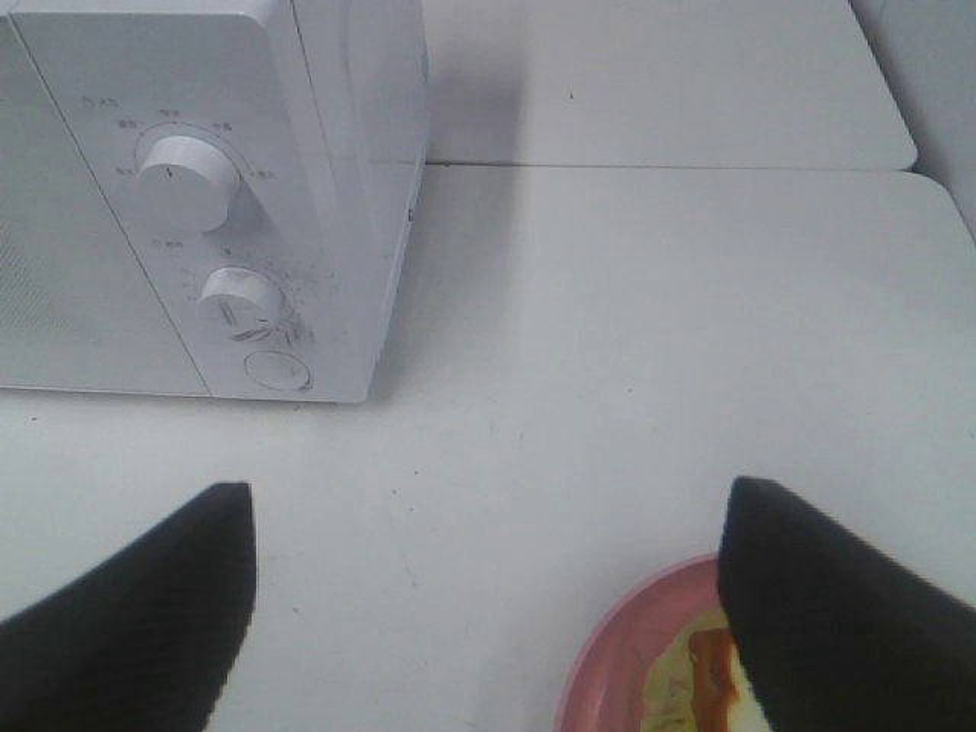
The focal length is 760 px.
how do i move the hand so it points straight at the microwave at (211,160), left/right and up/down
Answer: Left by 10.5 cm / up by 2.9 cm.
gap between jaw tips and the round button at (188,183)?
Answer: 23.3 cm.
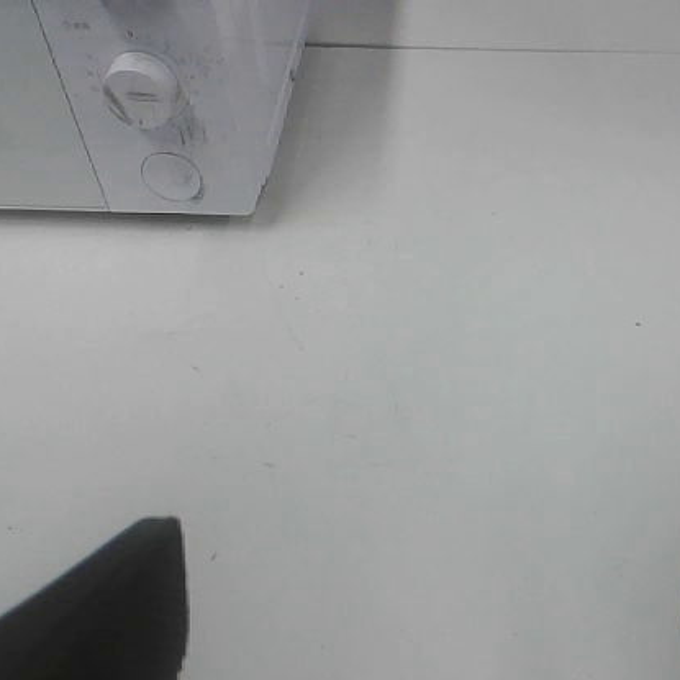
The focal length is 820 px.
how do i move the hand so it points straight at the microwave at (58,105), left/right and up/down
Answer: Left by 20.6 cm / up by 4.1 cm.
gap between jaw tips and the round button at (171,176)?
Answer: 43.5 cm.
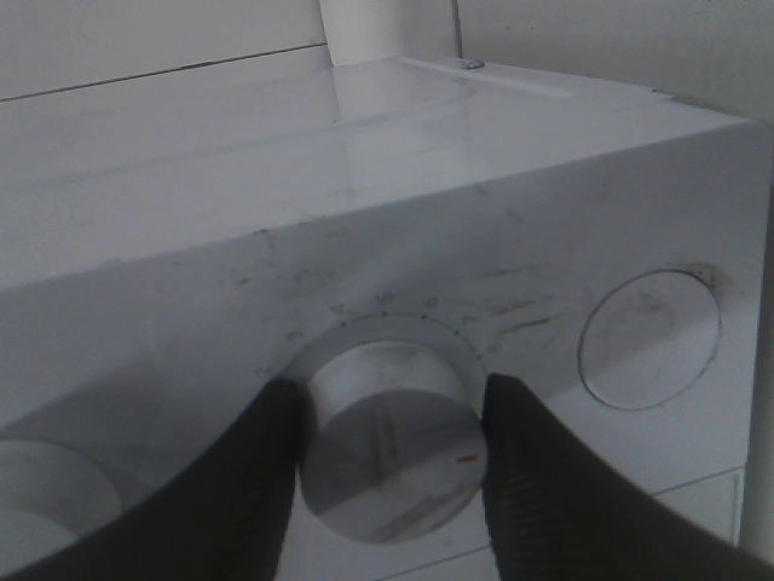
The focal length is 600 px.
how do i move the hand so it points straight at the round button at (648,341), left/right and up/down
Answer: Right by 5.9 cm / up by 0.8 cm.
